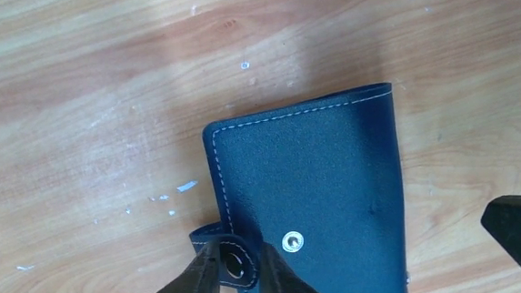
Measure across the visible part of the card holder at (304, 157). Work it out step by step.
True size ≈ 9.0 cm
Edge pixels: (195, 249), (403, 198)
Apparent size = √((403 − 195)² + (249 − 198)²) = 214 px
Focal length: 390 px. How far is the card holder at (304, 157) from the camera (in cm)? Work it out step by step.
Depth = focal length × true size ÷ apparent size = 390 × 9.0 ÷ 214 = 16.4 cm
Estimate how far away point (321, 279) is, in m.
0.166
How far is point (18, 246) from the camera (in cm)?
16.6
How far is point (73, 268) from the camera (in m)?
0.172
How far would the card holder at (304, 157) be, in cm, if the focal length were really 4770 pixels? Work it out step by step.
Depth = focal length × true size ÷ apparent size = 4770 × 9.0 ÷ 214 = 200.6 cm
